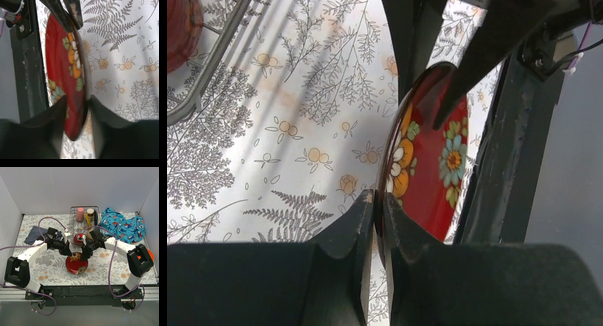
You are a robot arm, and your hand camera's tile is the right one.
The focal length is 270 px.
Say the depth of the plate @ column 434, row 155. ~20.6 cm
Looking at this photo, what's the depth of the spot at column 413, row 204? ~18.8 cm
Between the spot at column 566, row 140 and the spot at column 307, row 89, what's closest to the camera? The spot at column 307, row 89
